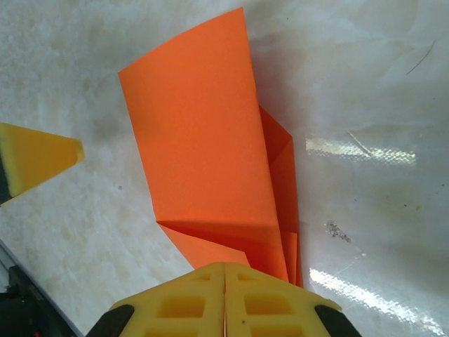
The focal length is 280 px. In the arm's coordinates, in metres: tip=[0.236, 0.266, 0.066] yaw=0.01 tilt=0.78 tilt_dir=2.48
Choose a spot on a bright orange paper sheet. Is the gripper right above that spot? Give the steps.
Bright orange paper sheet: at (217, 157)
Where the gripper would land: (279, 250)
Offset right in the picture: about -0.027 m
Offset up in the picture: about 0.042 m
Picture right, in the arm's axes = (cos(yaw), sin(yaw)) = (cos(0.01), sin(0.01)) = (1.000, 0.010)
Picture up, in the arm's axes = (-sin(yaw), cos(yaw)) = (-0.010, 1.000)
Move = offset right * picture right + offset up * picture up = -0.027 * (1.000, 0.010) + 0.042 * (-0.010, 1.000) = (-0.027, 0.042) m
Goal = tip + move = (0.236, 0.266) + (-0.027, 0.042) = (0.209, 0.308) m
Length of the move = sqrt((-0.027)^2 + 0.042^2) = 0.050 m
Lined up (within 0.02 m)? 0.050 >= 0.02, so no
